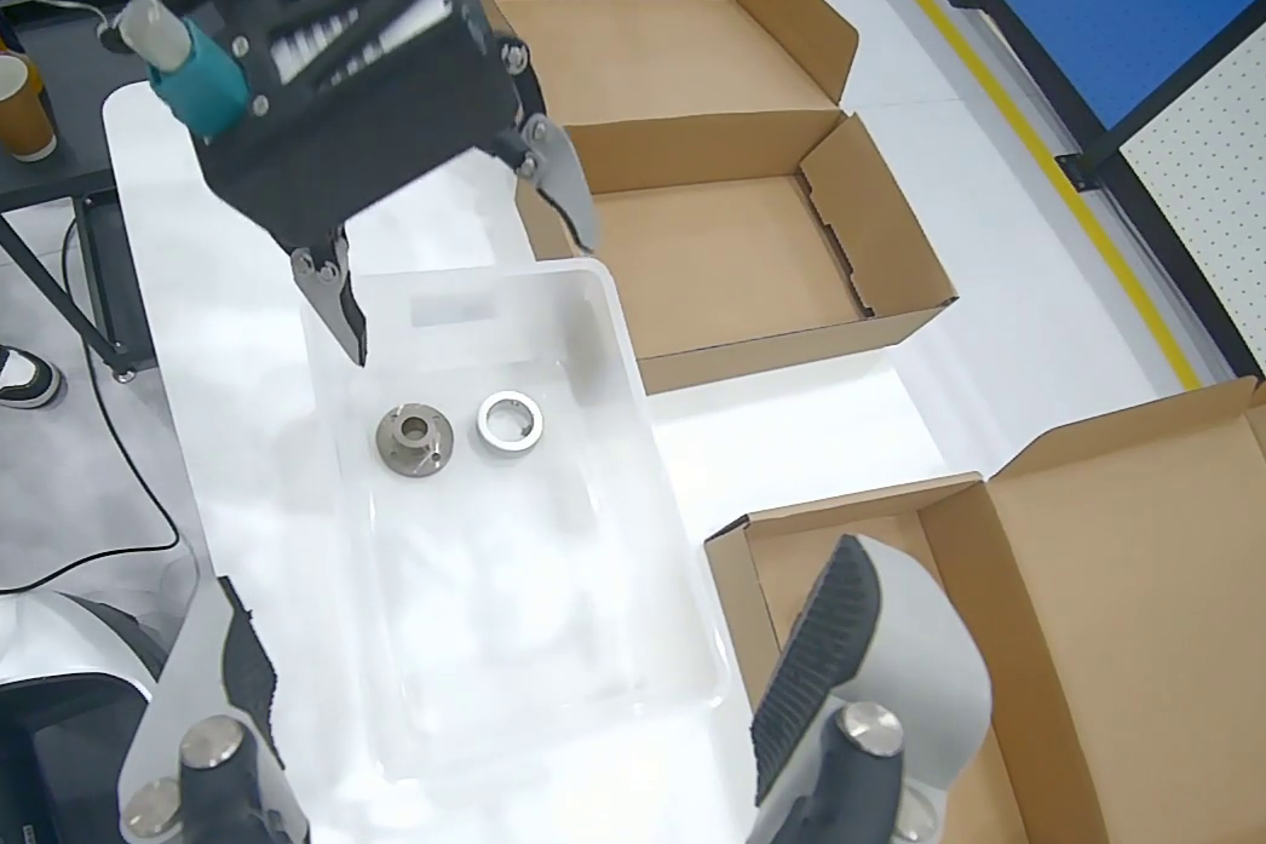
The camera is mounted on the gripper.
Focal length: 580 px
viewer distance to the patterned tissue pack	No patterned tissue pack in view.
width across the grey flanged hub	5.5 cm.
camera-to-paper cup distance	58.8 cm.
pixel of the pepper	No pepper visible.
